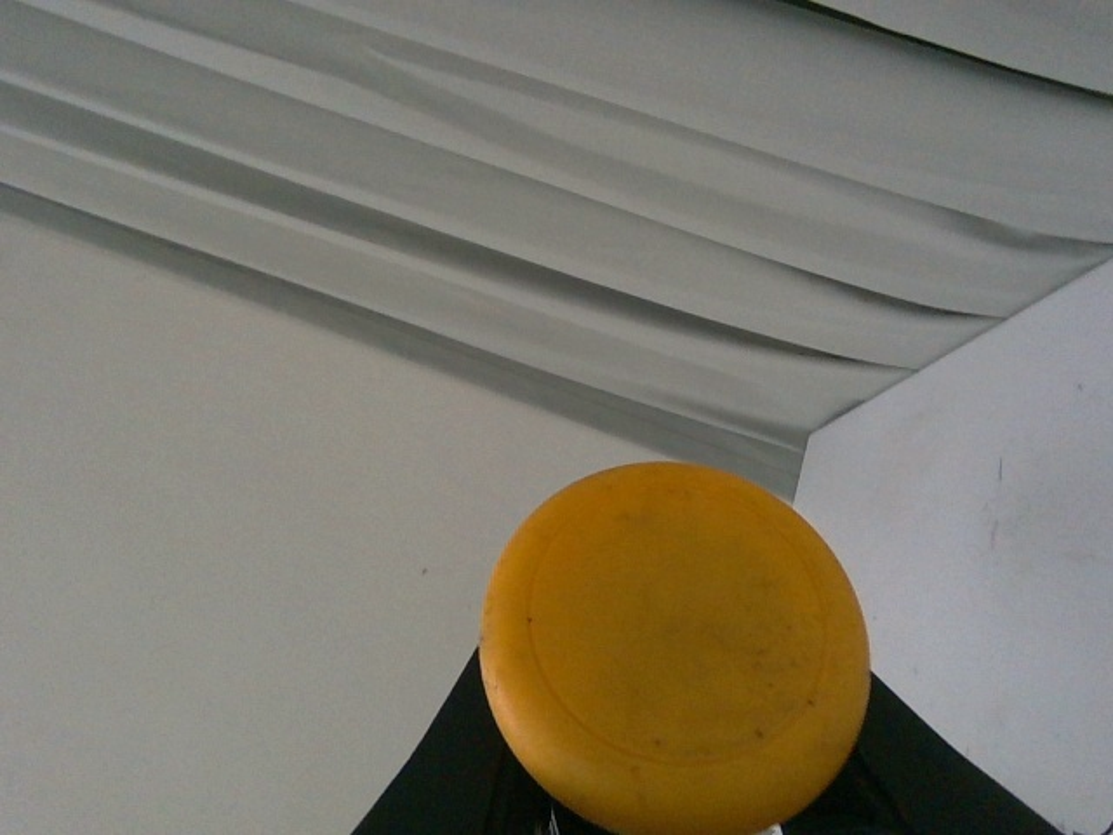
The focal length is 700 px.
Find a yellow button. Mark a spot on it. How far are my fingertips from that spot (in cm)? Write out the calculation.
Where the fingertips would meet: at (611, 581), depth ≈ 10.0 cm
Yellow button: at (673, 653), depth ≈ 6.4 cm
Forward = object depth - fingertip depth = 6.4 - 10.0 = -3.6 cm
Right of the fingertips ≈ 0.3 cm
Down from the fingertips ≈ -0.1 cm
Distance = sqrt(forward^2 + right^2 + down^2) = sqrt((-3.6)^2 + 0.3^2 + (-0.1)^2) = 3.6 cm
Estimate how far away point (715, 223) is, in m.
0.508
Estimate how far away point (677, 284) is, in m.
0.601
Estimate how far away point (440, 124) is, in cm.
48.1
